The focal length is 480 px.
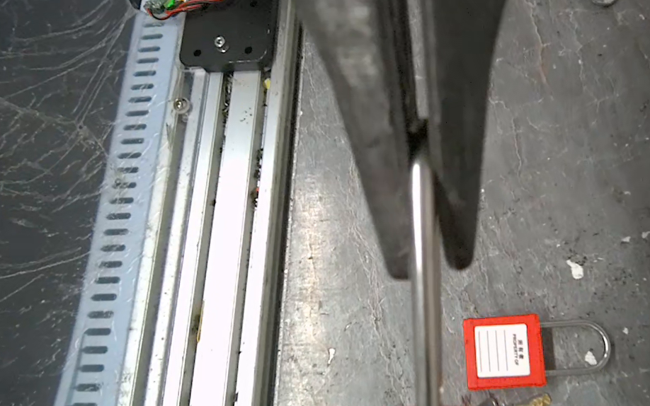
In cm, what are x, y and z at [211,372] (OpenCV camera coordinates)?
(-6.9, 10.3, 32.7)

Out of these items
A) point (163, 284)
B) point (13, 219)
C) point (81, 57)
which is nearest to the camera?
point (163, 284)

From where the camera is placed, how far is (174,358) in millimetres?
334

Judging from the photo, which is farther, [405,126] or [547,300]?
[547,300]

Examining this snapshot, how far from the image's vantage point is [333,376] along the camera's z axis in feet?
0.989

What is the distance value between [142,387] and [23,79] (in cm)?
25.9

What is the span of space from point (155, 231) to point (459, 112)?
33.0 cm

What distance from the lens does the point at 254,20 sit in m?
0.400

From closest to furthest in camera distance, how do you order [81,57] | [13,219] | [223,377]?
[223,377] < [13,219] < [81,57]

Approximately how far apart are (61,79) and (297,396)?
0.992 feet

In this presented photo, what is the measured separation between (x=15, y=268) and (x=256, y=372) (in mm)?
190

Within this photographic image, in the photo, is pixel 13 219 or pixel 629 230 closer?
pixel 629 230

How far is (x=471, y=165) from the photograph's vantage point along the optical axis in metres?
0.070

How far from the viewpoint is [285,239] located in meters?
0.350

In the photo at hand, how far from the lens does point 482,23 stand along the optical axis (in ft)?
0.199

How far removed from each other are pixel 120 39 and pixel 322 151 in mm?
196

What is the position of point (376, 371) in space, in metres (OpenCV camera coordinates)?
(0.033, 0.099, 0.294)

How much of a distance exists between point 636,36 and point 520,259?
18.3 centimetres

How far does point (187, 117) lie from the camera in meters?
0.394

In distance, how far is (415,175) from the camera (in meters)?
0.071

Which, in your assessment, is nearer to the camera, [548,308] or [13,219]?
[548,308]

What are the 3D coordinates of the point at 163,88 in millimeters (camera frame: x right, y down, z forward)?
(-116, -81, 407)

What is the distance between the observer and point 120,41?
17.13 inches
